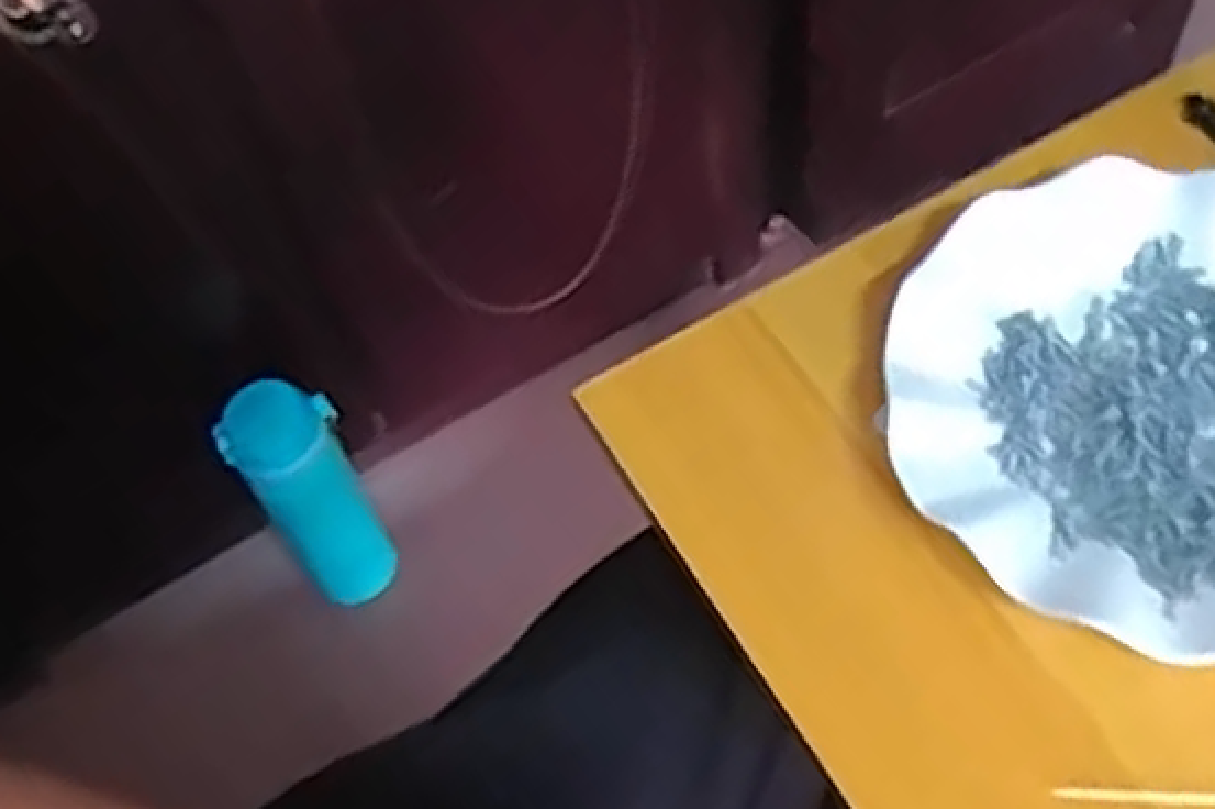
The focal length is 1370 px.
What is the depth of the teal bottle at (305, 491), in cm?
91.7
